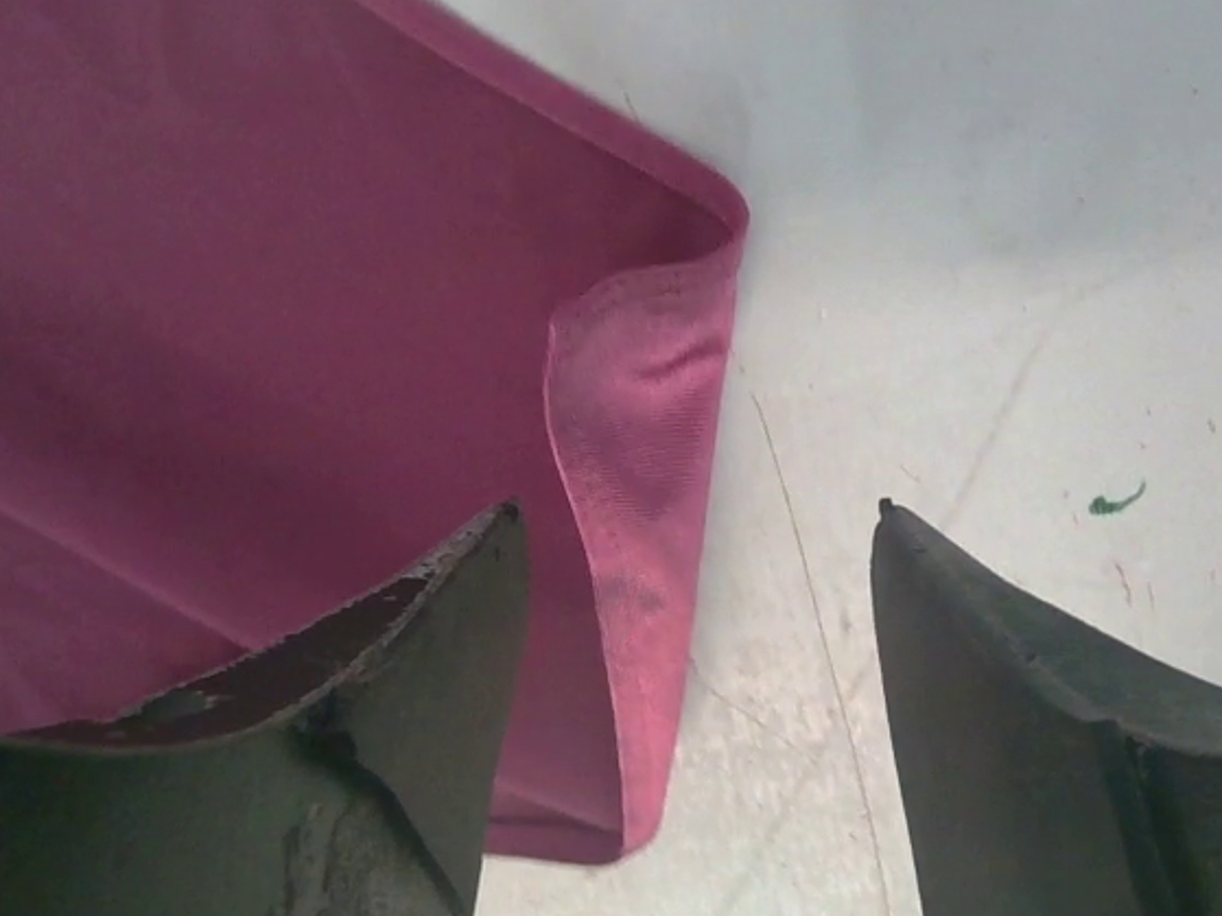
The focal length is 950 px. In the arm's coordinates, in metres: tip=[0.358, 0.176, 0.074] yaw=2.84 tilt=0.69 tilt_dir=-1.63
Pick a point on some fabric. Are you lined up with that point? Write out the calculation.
Fabric: pixel (252, 289)
Going straight down, the gripper lands at: (755, 436)
Error right in the picture ≈ -0.120 m
Error up in the picture ≈ 0.030 m
Picture right, in the arm's axes = (cos(yaw), sin(yaw)) = (cos(2.84), sin(2.84)) = (-0.955, 0.297)
Picture up, in the arm's axes = (-sin(yaw), cos(yaw)) = (-0.297, -0.955)
Move = error right × picture right + error up × picture up = -0.120 × (-0.955, 0.297) + 0.030 × (-0.297, -0.955) = (0.106, -0.064) m
Goal = tip + move = (0.358, 0.176) + (0.106, -0.064) = (0.464, 0.112) m
Length of the move = √(0.106² + (-0.064)²) = 0.124 m
Lined up (within 0.02 m)? 0.124 ≥ 0.02, so no
